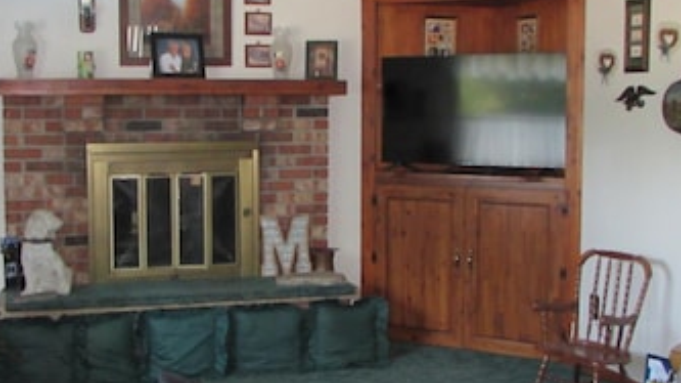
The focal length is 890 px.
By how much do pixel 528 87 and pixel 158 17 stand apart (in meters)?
2.14

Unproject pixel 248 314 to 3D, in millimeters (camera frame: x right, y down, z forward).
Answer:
(-490, 650, 4709)

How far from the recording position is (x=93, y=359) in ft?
14.5

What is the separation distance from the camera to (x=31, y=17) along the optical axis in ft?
15.9

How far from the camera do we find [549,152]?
5.08 metres

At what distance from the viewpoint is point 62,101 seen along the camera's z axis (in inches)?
191

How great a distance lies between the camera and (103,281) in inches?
195

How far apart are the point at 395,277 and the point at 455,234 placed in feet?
1.53

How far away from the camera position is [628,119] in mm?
4676

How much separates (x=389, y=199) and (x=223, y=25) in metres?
1.44

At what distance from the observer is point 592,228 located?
4961 mm

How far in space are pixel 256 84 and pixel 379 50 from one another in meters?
0.87

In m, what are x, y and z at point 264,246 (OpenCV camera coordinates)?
(-0.45, 0.32, 5.23)

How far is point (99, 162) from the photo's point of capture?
194 inches

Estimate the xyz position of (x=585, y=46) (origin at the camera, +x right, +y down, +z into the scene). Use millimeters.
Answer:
(1331, -793, 4947)

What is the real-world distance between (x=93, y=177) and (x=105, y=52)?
28.4 inches

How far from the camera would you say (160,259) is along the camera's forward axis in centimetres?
509

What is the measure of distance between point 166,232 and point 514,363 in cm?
210

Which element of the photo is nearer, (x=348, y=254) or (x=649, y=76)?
(x=649, y=76)

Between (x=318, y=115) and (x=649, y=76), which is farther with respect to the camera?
(x=318, y=115)
